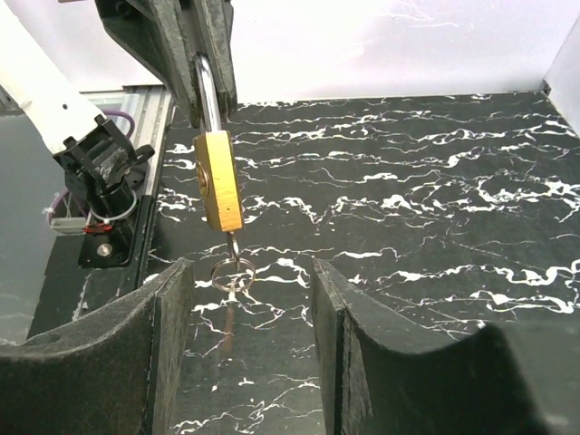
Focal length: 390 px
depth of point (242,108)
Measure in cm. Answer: Approximately 72.6 centimeters.
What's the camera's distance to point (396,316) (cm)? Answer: 9.1 centimeters.
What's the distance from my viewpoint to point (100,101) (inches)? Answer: Estimated at 29.1 inches.
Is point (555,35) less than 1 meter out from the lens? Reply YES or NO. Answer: YES.
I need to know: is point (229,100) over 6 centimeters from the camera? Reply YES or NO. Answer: YES.
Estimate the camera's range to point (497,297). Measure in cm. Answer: About 49.6 centimeters from the camera.
